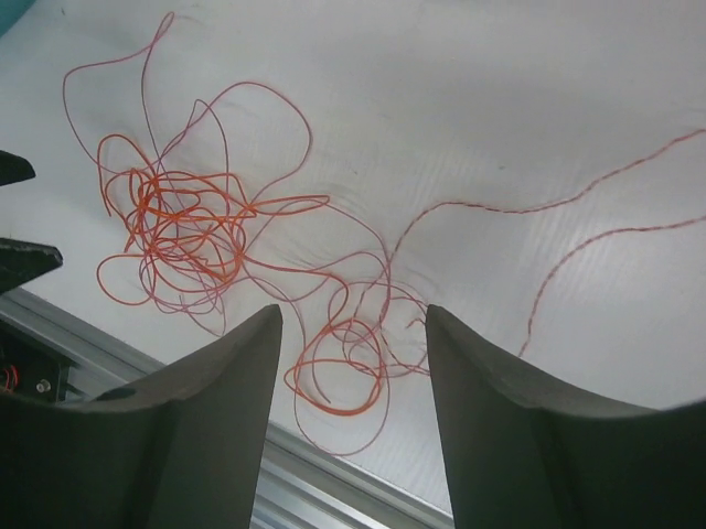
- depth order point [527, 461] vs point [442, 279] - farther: point [442, 279]
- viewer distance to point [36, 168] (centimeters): 40.7
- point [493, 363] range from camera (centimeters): 9.5
